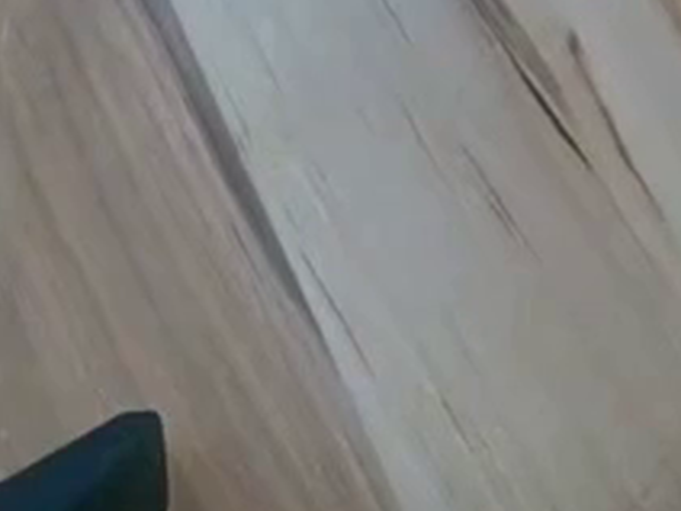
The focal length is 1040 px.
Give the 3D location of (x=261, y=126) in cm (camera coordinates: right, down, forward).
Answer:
(-1.0, -1.6, 13.5)

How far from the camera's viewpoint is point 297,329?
126 mm

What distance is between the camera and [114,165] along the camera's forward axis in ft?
0.448

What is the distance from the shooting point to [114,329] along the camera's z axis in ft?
0.426

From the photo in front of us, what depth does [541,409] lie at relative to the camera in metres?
0.118

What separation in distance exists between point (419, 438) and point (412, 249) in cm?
2.3

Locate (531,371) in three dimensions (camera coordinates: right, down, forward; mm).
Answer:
(22, 13, 120)

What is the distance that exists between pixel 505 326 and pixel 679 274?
2.1cm

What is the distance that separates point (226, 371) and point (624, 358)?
0.154ft

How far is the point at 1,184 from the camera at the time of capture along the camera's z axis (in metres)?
0.138

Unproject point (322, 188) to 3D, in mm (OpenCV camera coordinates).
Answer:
(-2, -8, 131)

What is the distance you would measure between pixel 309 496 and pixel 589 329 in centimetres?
3.8

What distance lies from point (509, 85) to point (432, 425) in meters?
0.044

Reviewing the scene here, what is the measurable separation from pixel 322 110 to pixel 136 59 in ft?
0.087

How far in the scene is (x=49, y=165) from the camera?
0.138 metres

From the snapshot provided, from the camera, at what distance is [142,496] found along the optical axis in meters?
0.095

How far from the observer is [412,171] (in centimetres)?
13.0

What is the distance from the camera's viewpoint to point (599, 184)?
125mm
